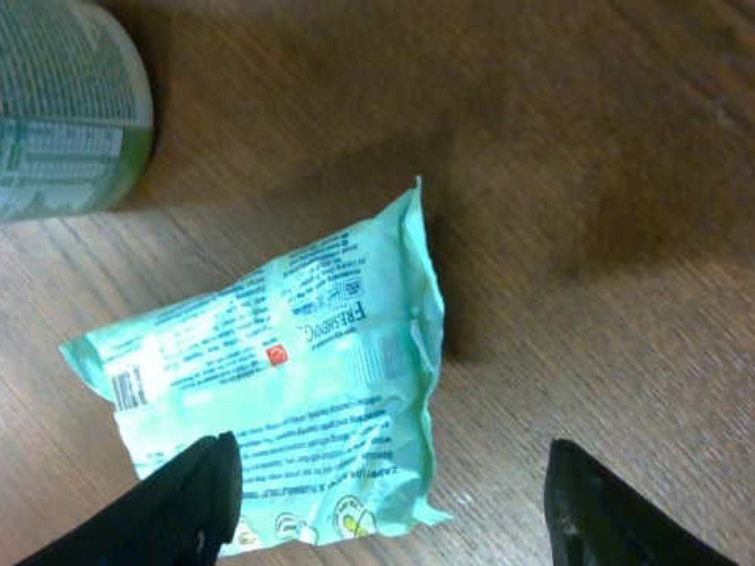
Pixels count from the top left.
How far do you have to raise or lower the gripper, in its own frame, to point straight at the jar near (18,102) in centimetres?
up by 6.0
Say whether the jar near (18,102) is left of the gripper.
yes
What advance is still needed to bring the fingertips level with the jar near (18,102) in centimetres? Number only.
4.9
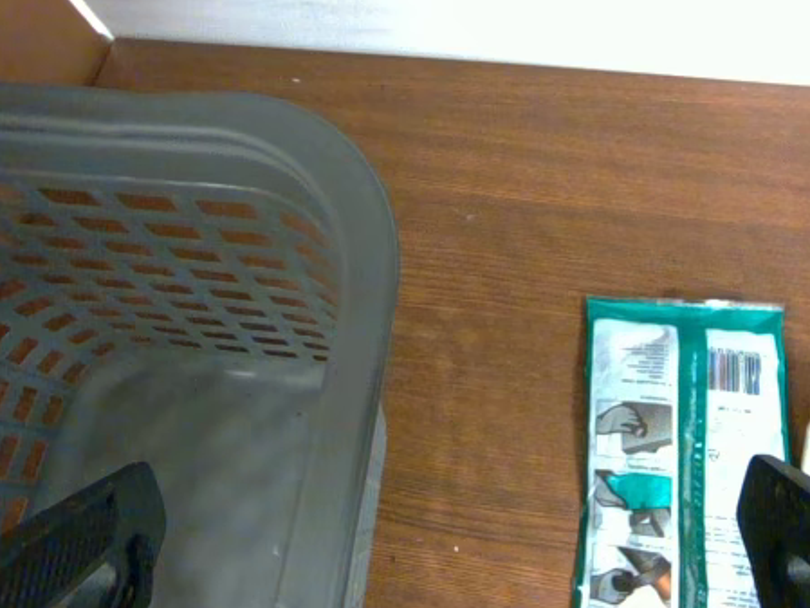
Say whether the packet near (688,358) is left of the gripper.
no
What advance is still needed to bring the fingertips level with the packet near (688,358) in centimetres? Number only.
28.7
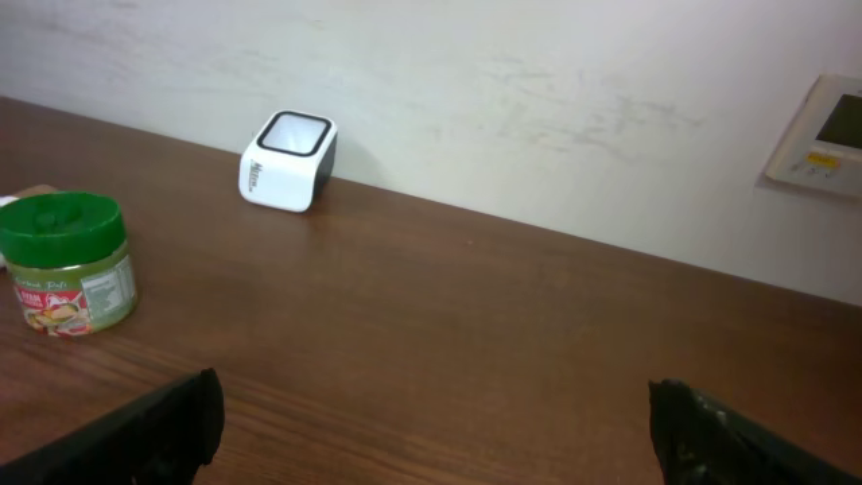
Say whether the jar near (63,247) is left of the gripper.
yes
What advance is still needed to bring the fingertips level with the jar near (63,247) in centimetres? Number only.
17.4
